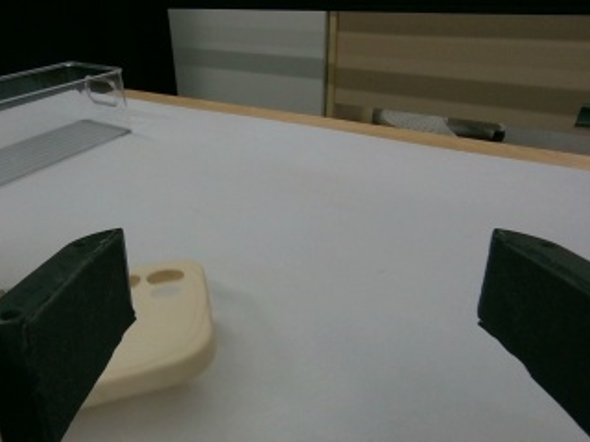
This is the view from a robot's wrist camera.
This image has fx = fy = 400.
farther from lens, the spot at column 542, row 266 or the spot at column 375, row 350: spot at column 375, row 350
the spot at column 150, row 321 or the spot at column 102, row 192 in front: spot at column 150, row 321
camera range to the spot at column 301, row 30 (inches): 57
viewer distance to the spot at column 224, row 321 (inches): 9
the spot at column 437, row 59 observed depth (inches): 53
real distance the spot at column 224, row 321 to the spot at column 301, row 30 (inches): 57
